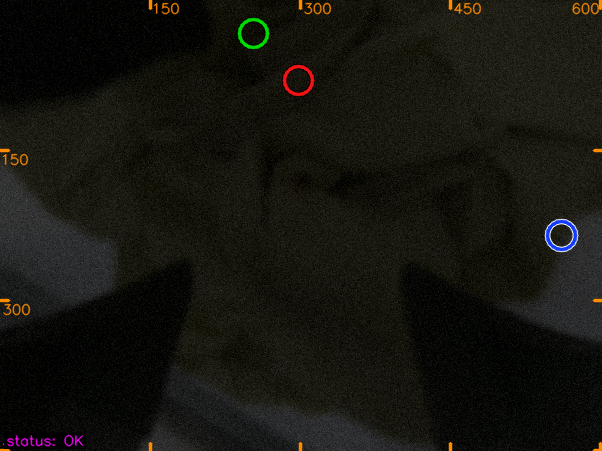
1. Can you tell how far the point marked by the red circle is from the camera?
roughly 0.188 m
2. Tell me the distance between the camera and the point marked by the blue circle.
roughly 0.173 m
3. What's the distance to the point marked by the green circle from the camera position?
roughly 0.193 m
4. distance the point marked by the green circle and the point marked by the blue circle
roughly 0.184 m
